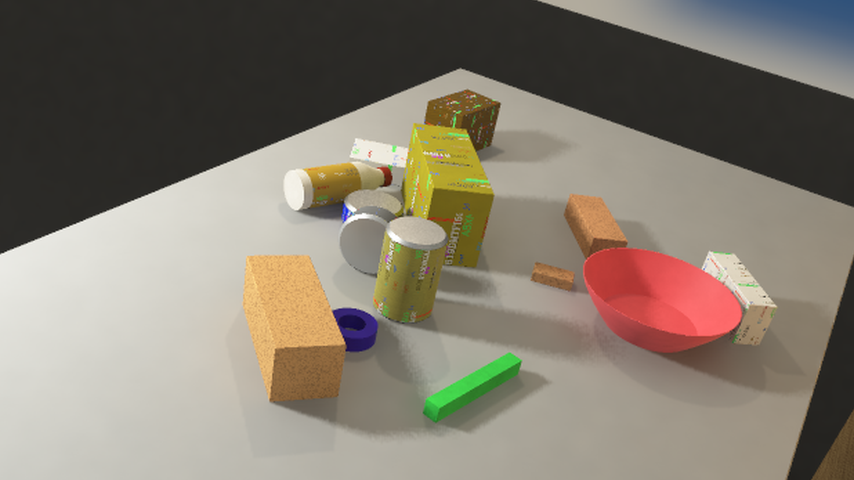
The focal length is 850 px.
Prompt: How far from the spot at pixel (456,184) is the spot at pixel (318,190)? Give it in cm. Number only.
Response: 20.7

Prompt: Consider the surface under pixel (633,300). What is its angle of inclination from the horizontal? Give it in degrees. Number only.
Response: 1

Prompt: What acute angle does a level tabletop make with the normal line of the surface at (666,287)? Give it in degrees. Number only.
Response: 39

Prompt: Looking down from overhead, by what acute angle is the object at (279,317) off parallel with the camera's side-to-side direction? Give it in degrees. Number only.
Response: 71

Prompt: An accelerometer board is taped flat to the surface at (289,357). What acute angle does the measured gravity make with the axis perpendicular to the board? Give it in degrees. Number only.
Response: 90

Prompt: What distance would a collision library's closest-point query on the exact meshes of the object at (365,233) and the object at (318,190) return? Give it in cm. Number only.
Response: 10.9

